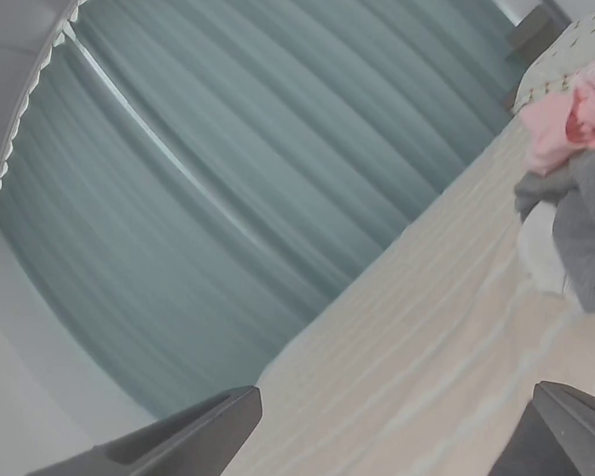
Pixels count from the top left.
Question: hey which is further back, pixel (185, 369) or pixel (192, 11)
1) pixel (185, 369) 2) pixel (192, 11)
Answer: 1)

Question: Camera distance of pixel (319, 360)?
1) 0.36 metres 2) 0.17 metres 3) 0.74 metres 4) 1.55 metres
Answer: 3)

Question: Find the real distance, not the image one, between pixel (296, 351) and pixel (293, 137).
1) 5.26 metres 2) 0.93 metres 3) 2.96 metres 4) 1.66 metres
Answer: 2)

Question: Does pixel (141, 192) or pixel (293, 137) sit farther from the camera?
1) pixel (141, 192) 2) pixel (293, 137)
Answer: 1)

